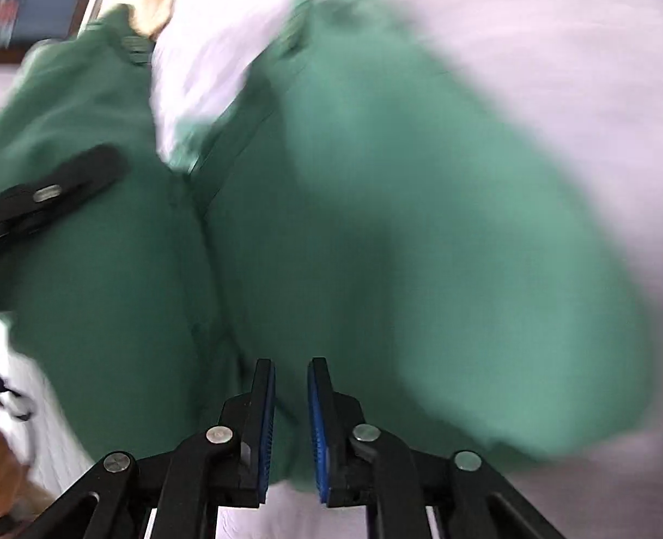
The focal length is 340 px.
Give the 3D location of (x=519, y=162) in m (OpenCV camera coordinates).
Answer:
(0.058, -0.032, 0.087)

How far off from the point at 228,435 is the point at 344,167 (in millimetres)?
102

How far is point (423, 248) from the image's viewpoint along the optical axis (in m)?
0.104

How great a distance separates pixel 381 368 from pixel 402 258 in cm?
3.8

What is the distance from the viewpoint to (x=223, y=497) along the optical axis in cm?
5.8

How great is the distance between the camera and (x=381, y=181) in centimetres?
11.6

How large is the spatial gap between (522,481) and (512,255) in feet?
0.227

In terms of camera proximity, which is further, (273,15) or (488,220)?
(273,15)

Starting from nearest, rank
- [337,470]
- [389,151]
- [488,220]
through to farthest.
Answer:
1. [337,470]
2. [488,220]
3. [389,151]

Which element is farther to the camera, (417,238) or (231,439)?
(417,238)

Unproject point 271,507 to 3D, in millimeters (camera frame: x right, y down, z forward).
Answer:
(-35, 160, 182)

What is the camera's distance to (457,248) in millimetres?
96

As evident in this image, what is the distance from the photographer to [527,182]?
0.085 metres

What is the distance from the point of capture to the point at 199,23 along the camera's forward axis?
0.397 meters

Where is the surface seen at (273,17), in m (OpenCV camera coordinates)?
(-0.038, -0.206, 0.213)

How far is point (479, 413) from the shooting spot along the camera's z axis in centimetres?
8.5

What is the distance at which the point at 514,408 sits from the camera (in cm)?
7.8

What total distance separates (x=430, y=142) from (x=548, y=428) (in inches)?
3.71

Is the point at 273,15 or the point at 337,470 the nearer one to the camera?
the point at 337,470

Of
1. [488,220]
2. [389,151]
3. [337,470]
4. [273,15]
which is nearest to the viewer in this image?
[337,470]

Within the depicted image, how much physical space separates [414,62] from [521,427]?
131 mm

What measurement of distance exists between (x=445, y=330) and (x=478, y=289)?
16mm

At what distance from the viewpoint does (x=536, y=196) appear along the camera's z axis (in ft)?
0.270
